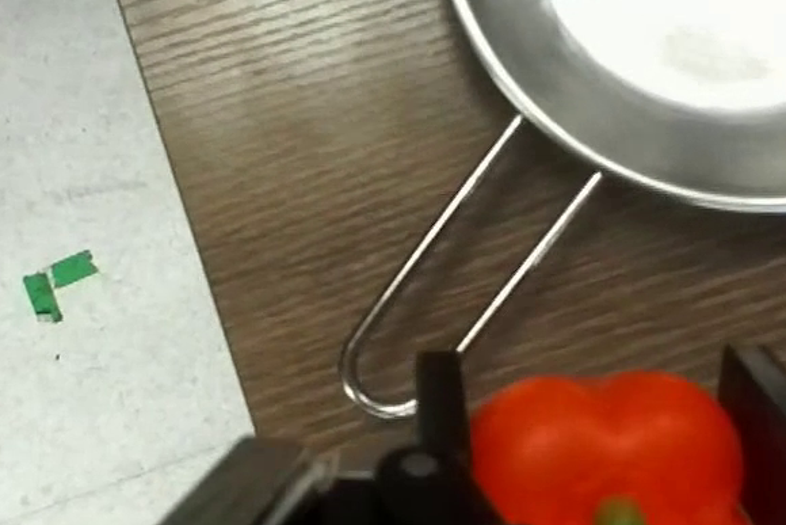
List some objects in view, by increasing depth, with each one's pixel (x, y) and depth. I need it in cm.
- green tape piece: [76, 267], 93.6 cm
- green tape piece: [38, 289], 93.8 cm

